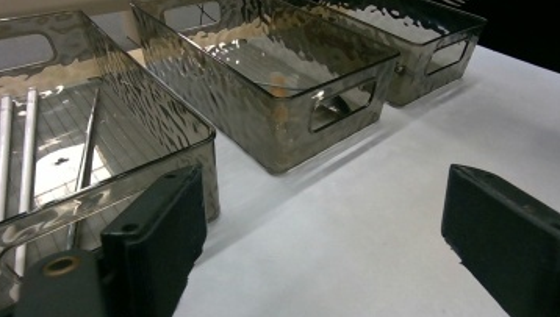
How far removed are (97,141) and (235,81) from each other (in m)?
0.140

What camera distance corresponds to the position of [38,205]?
0.254 m

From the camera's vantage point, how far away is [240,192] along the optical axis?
10.82 inches

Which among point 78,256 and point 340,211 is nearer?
point 78,256

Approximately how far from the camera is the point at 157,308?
0.069m

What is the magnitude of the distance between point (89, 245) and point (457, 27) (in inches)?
18.49

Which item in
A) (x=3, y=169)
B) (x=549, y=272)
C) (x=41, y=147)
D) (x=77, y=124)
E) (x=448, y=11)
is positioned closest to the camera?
(x=549, y=272)

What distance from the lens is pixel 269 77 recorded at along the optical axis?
417 mm

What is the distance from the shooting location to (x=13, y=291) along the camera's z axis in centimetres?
17.4

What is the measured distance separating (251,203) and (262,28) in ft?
0.947

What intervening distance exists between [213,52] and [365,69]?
0.252 m

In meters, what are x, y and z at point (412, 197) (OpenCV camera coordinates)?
(0.111, 0.033, 0.278)

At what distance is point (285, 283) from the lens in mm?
217

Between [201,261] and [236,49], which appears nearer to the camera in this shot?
[201,261]

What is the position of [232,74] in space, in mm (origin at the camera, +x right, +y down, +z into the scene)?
(-37, -67, 272)

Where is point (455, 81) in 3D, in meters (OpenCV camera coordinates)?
(0.235, -0.102, 0.439)

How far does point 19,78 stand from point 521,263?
434mm

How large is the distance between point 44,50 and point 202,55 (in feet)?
0.583

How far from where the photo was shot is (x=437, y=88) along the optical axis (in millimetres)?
417

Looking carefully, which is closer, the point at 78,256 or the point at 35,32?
the point at 78,256

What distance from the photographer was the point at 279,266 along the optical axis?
22.6 centimetres

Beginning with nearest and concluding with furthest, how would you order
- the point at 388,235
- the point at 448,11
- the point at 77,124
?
the point at 388,235 < the point at 77,124 < the point at 448,11

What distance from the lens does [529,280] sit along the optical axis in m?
0.066
